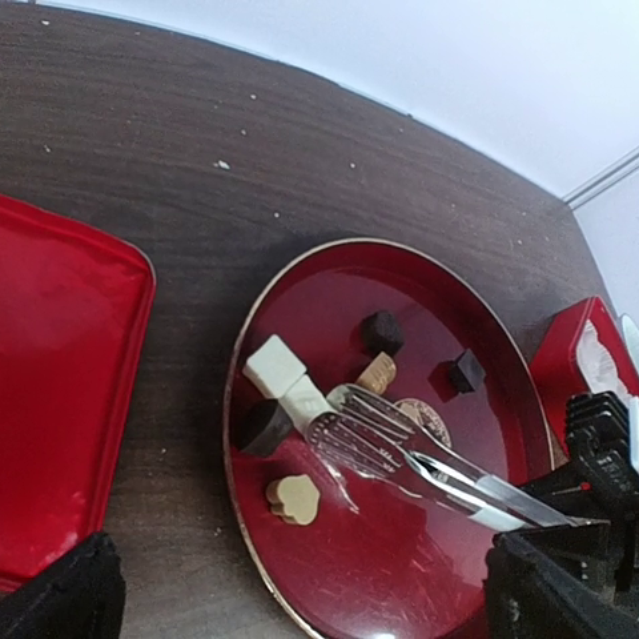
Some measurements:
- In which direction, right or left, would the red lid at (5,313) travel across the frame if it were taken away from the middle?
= left
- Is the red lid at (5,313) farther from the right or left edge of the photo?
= right
